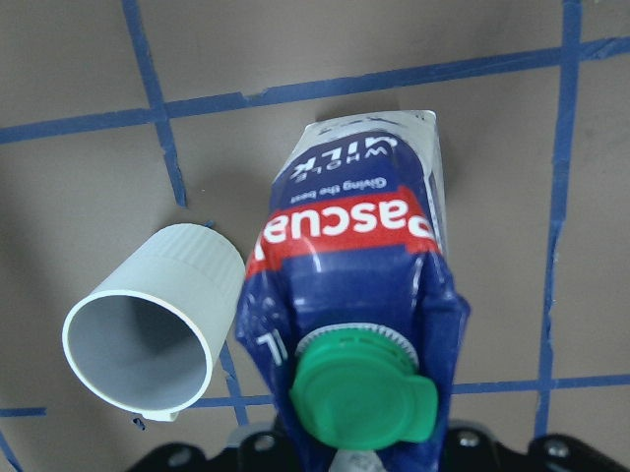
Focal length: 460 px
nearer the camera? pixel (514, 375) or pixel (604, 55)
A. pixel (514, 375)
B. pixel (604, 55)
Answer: B
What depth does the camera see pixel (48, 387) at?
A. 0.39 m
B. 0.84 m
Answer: A
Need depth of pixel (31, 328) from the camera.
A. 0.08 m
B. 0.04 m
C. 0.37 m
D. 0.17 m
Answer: C
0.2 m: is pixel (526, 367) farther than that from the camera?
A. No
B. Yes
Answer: B
